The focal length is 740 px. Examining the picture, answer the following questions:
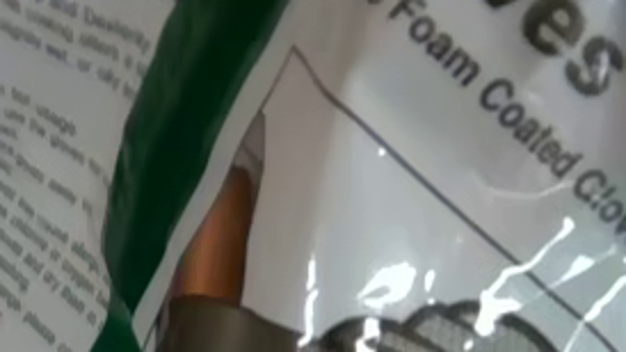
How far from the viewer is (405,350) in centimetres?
8.3

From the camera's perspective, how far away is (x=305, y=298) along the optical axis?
0.274ft

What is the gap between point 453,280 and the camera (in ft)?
0.277

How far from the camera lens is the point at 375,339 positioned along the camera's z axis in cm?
8.3

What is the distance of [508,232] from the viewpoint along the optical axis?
0.280ft

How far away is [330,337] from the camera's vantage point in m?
0.083

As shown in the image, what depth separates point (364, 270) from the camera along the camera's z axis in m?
0.084

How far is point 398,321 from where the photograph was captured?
0.084 meters

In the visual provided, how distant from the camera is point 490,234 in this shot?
0.085 metres
